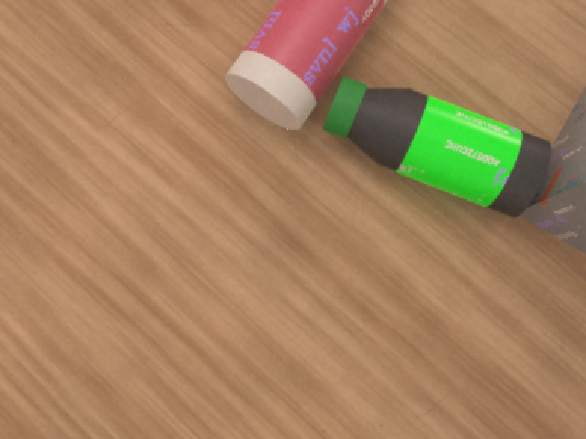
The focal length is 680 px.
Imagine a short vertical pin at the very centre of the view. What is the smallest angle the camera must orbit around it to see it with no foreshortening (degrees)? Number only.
81

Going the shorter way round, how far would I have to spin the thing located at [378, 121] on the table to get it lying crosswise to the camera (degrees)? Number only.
22

